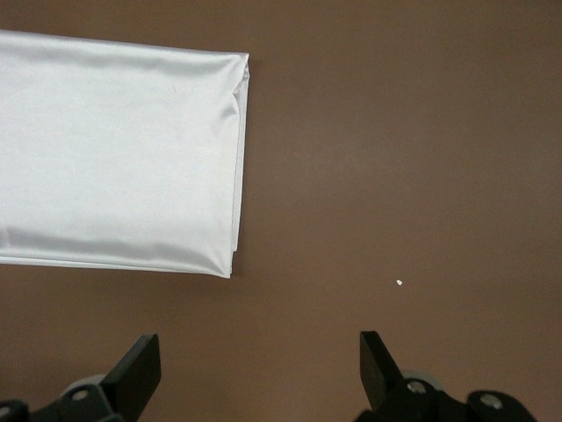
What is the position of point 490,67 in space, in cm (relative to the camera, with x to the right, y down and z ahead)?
(34.2, -23.9, 55.6)

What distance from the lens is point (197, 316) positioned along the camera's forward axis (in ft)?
1.825

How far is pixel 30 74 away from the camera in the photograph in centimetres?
51.0

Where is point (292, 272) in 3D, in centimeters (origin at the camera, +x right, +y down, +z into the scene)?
(1.6, 10.0, 56.1)

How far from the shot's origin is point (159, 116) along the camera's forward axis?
527mm

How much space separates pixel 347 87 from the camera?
54.5 centimetres

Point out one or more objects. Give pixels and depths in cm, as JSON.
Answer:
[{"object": "white cloth", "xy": [115, 149], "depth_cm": 52.7}, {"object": "bare table", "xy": [395, 133], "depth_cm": 55.4}]

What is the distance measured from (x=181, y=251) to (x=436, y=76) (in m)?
0.500

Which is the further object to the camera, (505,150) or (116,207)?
(505,150)

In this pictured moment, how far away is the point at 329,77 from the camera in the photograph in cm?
54.2

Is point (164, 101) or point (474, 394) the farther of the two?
point (164, 101)

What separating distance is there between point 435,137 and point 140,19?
50.2cm

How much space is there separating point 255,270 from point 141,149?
0.263m

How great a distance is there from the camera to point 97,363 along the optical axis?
1.813 ft

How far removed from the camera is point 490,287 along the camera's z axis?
582 millimetres

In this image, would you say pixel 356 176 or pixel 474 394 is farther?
pixel 356 176

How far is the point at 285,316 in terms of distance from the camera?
56.5 cm

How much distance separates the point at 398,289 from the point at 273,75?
0.407m
